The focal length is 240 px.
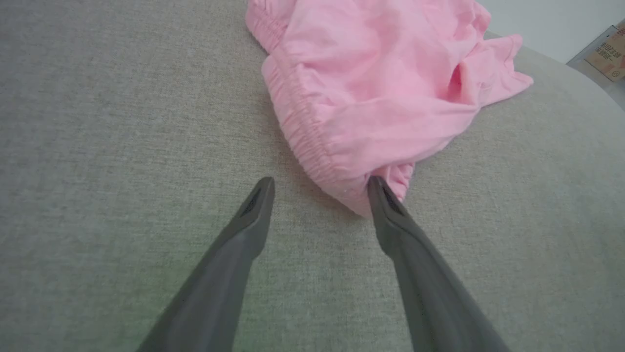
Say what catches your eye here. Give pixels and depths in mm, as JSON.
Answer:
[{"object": "garment", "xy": [371, 88], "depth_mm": 146}]

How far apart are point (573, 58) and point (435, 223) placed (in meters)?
1.729

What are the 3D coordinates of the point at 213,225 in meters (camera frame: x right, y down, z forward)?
(-0.047, 0.028, 0.116)

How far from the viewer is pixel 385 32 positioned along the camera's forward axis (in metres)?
0.166

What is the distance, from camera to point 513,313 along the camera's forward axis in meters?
0.141

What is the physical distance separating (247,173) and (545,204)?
24.0cm

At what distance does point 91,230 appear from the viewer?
10.1 cm

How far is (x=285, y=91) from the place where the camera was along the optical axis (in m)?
0.134

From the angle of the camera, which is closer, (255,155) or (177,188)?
(177,188)

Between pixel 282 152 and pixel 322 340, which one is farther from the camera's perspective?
pixel 282 152

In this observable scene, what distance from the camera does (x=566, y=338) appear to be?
142mm

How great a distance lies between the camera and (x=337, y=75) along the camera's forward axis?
0.487 feet

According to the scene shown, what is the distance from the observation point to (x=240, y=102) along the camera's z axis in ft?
0.503

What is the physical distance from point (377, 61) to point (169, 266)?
0.536 feet

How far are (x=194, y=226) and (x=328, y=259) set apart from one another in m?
0.068

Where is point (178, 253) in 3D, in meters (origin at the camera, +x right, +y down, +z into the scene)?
(-0.059, 0.039, 0.107)

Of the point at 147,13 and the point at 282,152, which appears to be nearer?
the point at 282,152

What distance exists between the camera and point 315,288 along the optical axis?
0.117 meters
